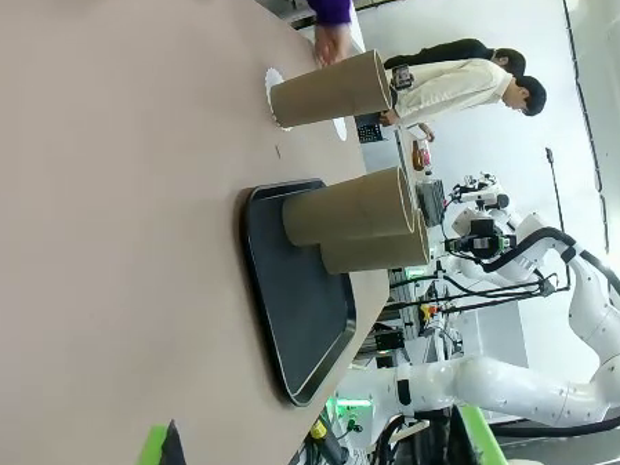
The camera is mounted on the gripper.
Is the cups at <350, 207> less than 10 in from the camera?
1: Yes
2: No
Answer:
2
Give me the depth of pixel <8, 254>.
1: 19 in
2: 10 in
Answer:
2
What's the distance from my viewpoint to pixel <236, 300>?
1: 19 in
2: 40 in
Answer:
1
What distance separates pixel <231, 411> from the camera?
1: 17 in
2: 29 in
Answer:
1
